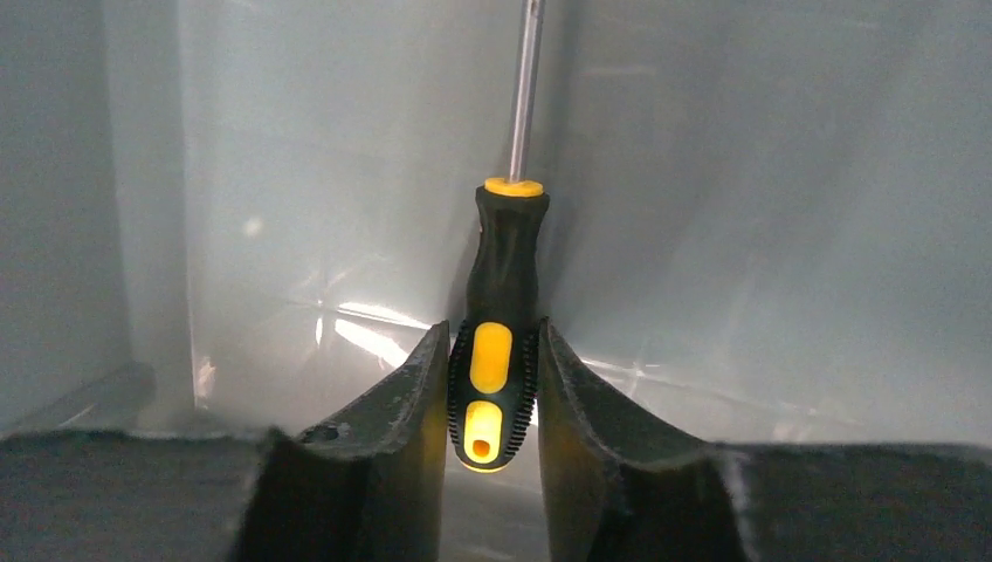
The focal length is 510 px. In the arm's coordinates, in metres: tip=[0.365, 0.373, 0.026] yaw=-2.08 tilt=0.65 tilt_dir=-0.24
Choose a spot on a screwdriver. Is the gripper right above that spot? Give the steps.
Screwdriver: pixel (494, 351)
Spot straight below the gripper: (494, 338)
Error right in the image ≈ 0.003 m
Error up in the image ≈ 0.004 m
Image right, in the arm's axes = (cos(yaw), sin(yaw)) = (cos(-2.08), sin(-2.08)) = (-0.487, -0.873)
Image up, in the arm's axes = (-sin(yaw), cos(yaw)) = (0.873, -0.487)
Move = error right * image right + error up * image up = 0.003 * (-0.487, -0.873) + 0.004 * (0.873, -0.487) = (0.002, -0.005) m
New position = tip + move = (0.365, 0.373) + (0.002, -0.005) = (0.367, 0.368) m
Distance to move = sqrt(0.002^2 + (-0.005)^2) = 0.005 m
Lined up (within 0.02 m)? 0.005 < 0.02, so yes
